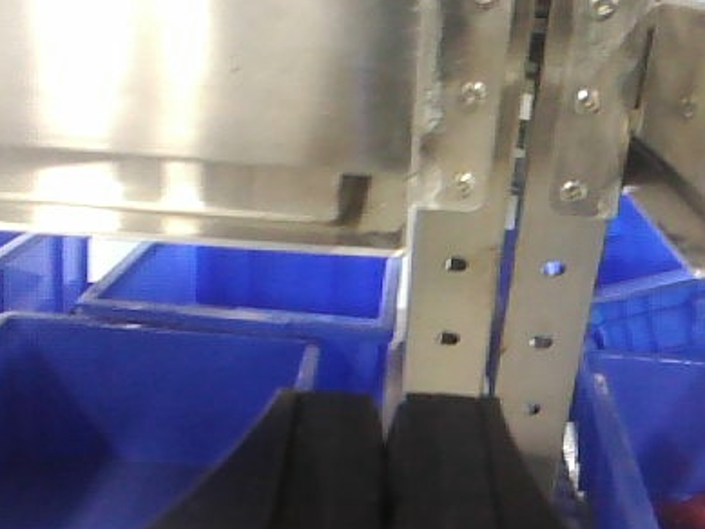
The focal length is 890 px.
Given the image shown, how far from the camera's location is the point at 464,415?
12.0 centimetres

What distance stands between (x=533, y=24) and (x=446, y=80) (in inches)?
2.12

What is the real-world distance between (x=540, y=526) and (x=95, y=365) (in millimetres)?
978

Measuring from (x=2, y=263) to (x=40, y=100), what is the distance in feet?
2.99

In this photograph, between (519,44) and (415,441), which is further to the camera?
(519,44)

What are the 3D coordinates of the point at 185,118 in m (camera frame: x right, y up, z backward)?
(-0.060, 0.052, -0.322)

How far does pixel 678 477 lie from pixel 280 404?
40.27 inches

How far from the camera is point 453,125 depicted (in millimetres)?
453

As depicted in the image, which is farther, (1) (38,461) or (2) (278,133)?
(1) (38,461)

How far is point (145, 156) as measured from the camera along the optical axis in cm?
33.0

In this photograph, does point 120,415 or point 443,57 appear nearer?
point 443,57

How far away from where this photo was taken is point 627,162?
18.86 inches

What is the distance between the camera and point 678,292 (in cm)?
102.3

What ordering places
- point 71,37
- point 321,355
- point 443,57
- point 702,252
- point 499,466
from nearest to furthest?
point 499,466
point 71,37
point 702,252
point 443,57
point 321,355

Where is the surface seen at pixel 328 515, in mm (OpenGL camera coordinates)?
(-3, -28, -99)

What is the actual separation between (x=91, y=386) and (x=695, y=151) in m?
0.82

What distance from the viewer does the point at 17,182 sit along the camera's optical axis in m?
0.37

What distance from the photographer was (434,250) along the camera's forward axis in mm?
497

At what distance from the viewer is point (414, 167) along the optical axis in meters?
0.34

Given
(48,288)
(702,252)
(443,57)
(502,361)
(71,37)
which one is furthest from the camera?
(48,288)

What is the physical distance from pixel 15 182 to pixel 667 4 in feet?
0.99

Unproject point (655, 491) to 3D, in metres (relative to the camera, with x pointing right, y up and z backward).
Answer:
(0.353, -0.266, -1.045)

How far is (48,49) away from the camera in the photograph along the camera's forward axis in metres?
0.32
